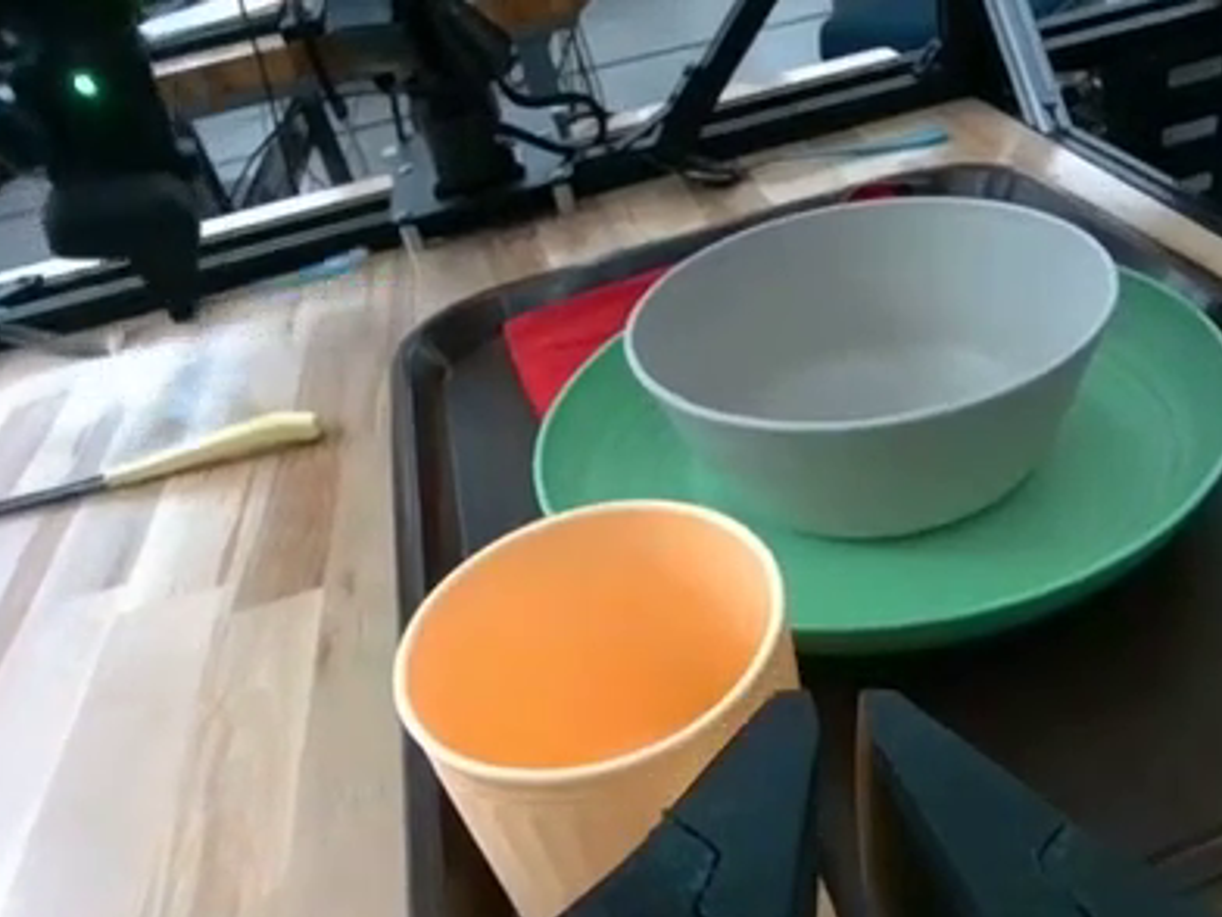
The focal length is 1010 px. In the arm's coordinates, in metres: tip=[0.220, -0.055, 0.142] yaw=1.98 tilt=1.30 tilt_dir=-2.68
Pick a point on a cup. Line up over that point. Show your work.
Cup: pixel (593, 659)
Where the gripper would land: below the image
Error right in the image ≈ -0.069 m
Error up in the image ≈ 0.124 m
Image right, in the arm's axes = (cos(yaw), sin(yaw)) = (cos(1.98), sin(1.98)) = (-0.398, 0.917)
Image up, in the arm's axes = (-sin(yaw), cos(yaw)) = (-0.917, -0.398)
Move = error right × image right + error up × image up = -0.069 × (-0.398, 0.917) + 0.124 × (-0.917, -0.398) = (-0.086, -0.113) m
Target = tip + move = (0.220, -0.055) + (-0.086, -0.113) = (0.134, -0.168) m
Distance to move = √((-0.086)² + (-0.113)²) = 0.142 m
Lined up before moving (within 0.02 m)? 0.142 ≥ 0.02, so no
